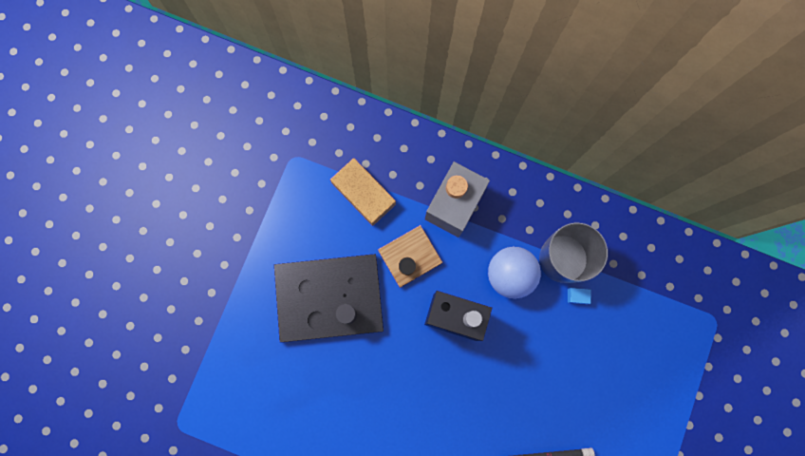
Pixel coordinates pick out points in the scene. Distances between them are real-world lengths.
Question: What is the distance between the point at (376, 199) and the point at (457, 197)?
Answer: 0.11 m

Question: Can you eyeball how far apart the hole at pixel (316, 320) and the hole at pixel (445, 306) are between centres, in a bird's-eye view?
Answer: 0.16 m

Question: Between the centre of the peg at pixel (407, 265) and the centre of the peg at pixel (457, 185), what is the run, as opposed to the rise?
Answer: 0.11 m

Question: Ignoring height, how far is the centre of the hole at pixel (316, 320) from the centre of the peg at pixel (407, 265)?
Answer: 0.14 m

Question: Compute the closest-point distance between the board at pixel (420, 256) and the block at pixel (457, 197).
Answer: 0.01 m

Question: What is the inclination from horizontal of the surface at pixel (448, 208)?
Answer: 0 deg

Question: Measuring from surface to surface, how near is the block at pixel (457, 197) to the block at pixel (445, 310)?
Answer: 0.08 m

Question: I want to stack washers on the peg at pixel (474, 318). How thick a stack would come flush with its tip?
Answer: 0.03 m

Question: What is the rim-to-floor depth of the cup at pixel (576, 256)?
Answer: 0.07 m

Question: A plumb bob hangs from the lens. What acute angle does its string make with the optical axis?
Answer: 9 deg

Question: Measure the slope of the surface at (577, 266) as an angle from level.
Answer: 0 deg

